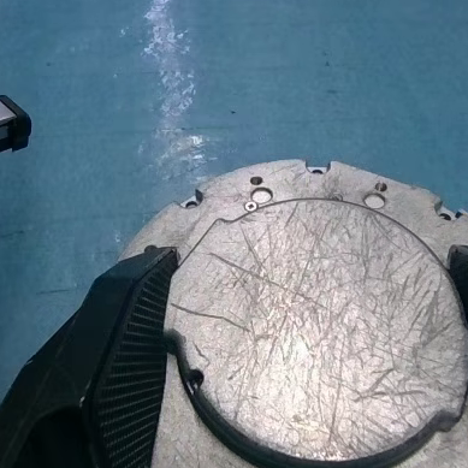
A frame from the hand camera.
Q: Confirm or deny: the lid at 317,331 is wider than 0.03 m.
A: yep
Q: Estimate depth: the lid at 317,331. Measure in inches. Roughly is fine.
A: 3 in
